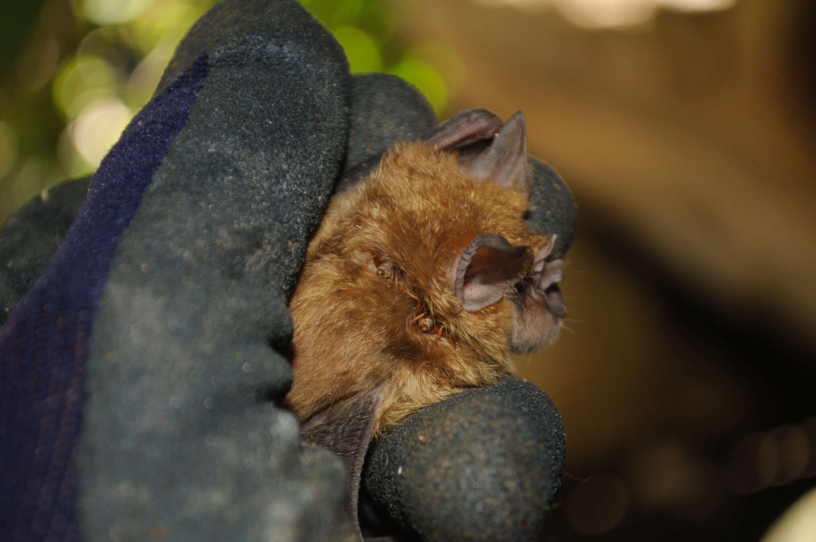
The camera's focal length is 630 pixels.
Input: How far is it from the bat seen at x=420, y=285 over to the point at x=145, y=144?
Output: 3.3 centimetres
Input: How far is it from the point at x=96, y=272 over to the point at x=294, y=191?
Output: 2.1 centimetres
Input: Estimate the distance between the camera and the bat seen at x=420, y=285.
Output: 7.5 centimetres
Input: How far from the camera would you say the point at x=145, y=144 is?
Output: 6.4 centimetres
